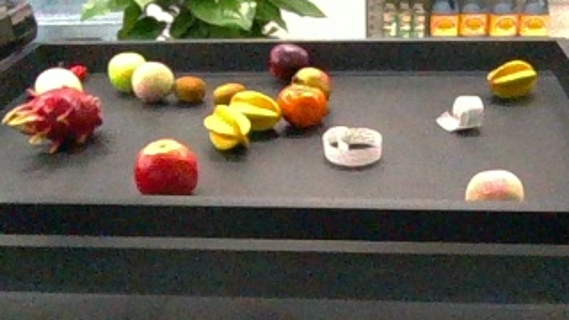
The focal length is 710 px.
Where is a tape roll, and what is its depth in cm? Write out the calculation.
Location: (349, 148)
Edge pixels: (324, 147), (381, 147)
Span in pixels = 381 - 324 = 57 px
Physical span ≈ 9.2 cm
Distance from the camera = focal length * physical span / span in pixels = 710 * 9.2 / 57 = 114.6 cm
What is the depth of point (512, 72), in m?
1.328
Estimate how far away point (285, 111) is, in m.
1.235
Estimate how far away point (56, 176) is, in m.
1.115
